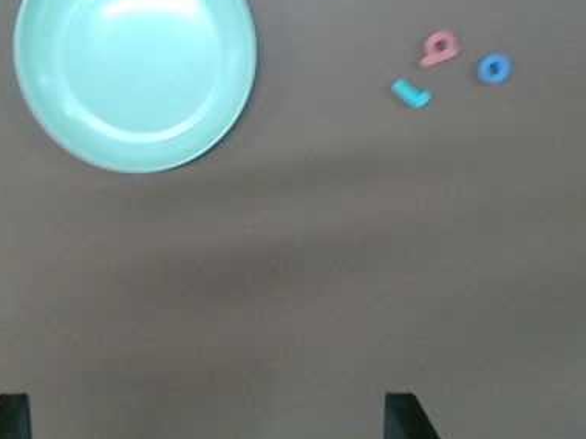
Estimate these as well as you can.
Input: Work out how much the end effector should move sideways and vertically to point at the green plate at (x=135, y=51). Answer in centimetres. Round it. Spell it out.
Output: Nine centimetres left and fourteen centimetres up.
